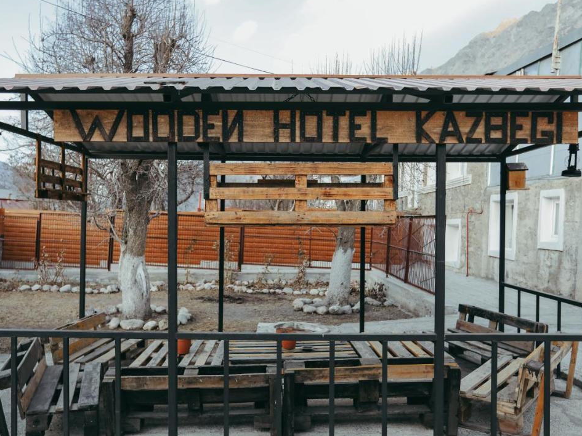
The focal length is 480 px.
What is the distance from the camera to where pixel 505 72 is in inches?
555

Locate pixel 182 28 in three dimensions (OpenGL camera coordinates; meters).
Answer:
(-2.08, 3.64, -9.17)

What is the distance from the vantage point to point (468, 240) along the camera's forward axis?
50.5 ft

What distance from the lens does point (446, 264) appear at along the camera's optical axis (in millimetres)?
17607

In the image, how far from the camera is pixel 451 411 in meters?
3.79

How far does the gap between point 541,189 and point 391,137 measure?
9444mm

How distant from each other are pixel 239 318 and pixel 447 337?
251 inches

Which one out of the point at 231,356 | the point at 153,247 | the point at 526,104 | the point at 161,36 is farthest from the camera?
the point at 153,247

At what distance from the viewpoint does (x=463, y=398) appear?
397cm

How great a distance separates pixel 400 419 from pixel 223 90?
3147 mm

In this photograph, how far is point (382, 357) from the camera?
11.1 feet

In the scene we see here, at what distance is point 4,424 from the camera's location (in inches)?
139

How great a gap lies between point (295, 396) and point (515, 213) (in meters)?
10.6

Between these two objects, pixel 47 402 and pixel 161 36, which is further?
pixel 161 36

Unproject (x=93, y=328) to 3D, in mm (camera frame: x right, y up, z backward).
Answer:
(-2256, -1266, -5370)

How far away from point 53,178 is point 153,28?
16.2 feet

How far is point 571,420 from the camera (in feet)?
13.8

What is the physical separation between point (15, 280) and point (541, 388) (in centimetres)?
1411

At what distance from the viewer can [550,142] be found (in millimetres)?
3647

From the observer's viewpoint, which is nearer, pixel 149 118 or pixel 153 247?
pixel 149 118

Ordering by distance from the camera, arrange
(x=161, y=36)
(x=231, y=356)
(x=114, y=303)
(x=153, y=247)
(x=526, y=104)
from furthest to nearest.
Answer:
1. (x=153, y=247)
2. (x=114, y=303)
3. (x=161, y=36)
4. (x=231, y=356)
5. (x=526, y=104)

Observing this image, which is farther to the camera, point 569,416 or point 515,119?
point 569,416

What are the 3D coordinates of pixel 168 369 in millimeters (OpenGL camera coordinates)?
(-903, -1120, -3467)
